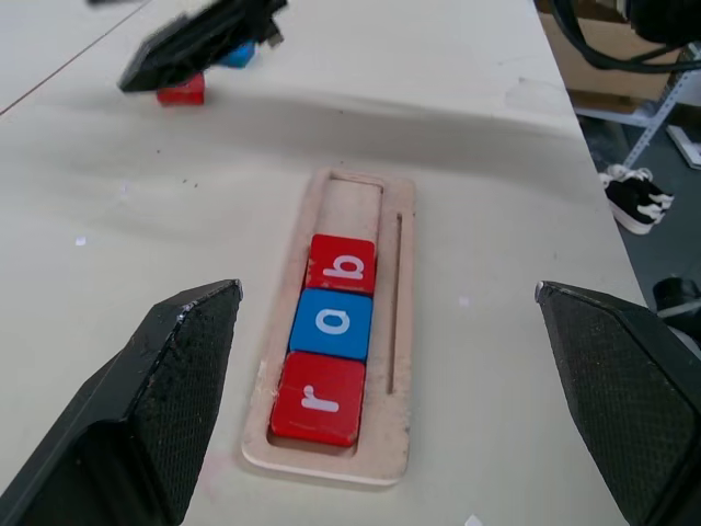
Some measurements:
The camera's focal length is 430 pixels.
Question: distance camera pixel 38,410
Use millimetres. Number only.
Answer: 147

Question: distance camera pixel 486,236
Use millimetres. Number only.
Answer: 239

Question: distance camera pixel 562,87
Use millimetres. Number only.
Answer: 376

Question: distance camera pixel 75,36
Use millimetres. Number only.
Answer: 315

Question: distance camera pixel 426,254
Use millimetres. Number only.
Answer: 223

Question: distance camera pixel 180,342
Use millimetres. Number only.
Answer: 72

